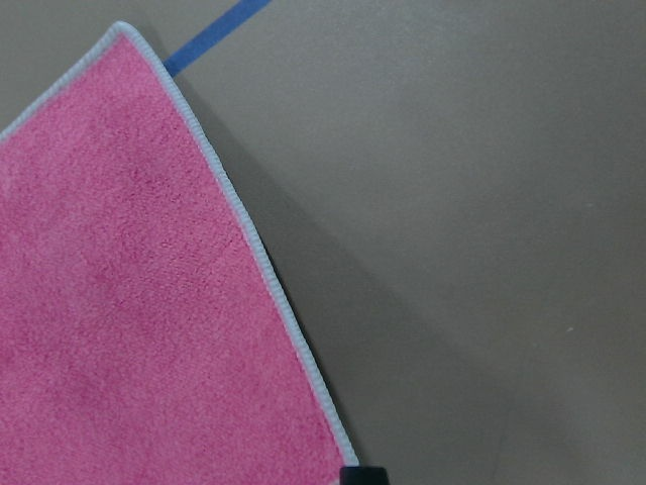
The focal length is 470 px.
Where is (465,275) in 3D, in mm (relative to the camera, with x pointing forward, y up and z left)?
(201, -15, -61)

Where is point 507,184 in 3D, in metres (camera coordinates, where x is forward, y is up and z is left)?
(0.198, 0.024, -0.078)

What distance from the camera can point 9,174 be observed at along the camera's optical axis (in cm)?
25.3

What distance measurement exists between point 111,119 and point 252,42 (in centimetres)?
8.4

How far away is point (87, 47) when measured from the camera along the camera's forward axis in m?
0.248

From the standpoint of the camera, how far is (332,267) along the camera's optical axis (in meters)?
0.213

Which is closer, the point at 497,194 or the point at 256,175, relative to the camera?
the point at 497,194

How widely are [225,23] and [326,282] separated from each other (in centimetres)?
13.7

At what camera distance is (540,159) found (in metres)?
0.196

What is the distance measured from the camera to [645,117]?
0.615ft

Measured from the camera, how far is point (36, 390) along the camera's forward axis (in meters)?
0.243

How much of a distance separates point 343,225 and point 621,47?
136 mm

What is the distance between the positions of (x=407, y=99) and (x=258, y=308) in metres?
0.117

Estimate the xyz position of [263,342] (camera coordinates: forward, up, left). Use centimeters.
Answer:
(21.3, -4.6, 2.7)

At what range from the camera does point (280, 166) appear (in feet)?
0.725

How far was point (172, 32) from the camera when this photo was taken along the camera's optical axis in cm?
23.6

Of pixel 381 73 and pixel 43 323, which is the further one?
pixel 43 323

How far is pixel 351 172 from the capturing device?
0.700 ft

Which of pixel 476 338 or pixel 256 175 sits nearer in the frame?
pixel 476 338

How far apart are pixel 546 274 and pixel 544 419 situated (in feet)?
0.196

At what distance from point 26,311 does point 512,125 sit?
0.845 ft
